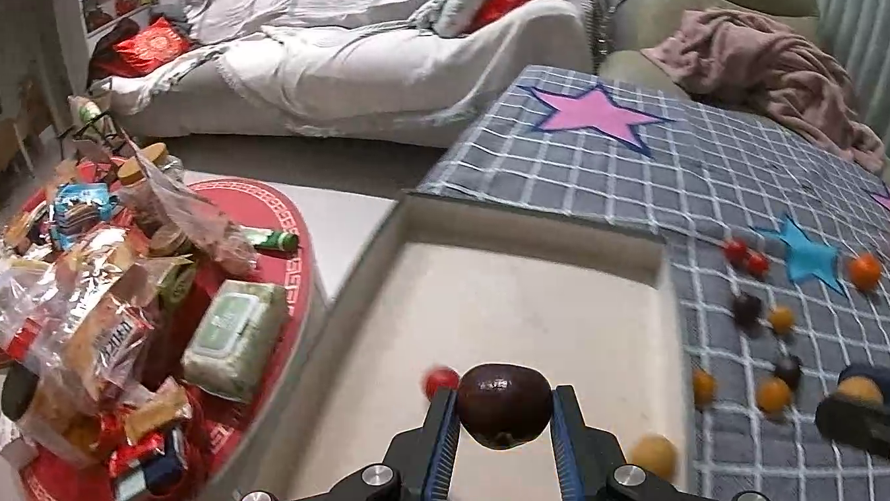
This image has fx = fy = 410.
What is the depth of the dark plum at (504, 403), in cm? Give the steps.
Actual span: about 2.4 cm
Edges: (494, 363), (515, 447)
Span in pixels = sqrt((515 - 494)^2 + (447 - 363)^2) = 87 px
Depth = focal length * actual span / span in pixels = 410 * 2.4 / 87 = 11.3 cm
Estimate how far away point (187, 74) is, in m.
1.13
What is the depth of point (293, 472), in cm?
18.1
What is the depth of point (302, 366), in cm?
19.4
